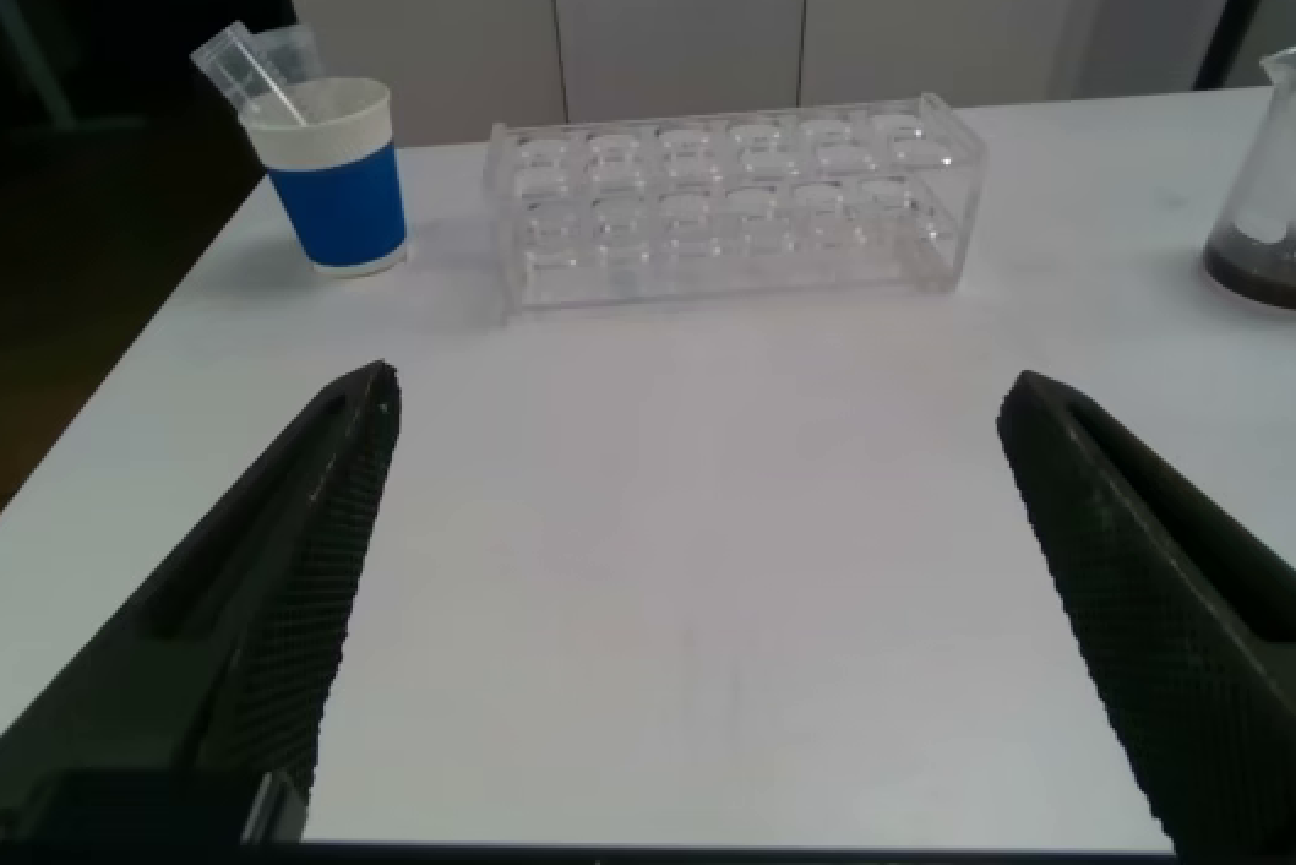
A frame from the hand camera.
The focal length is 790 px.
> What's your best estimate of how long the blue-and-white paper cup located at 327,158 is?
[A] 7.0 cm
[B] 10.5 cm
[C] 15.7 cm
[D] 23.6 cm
B
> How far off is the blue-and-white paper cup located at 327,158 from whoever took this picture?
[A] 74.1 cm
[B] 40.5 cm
B
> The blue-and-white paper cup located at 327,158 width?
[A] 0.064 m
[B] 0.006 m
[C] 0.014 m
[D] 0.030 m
A
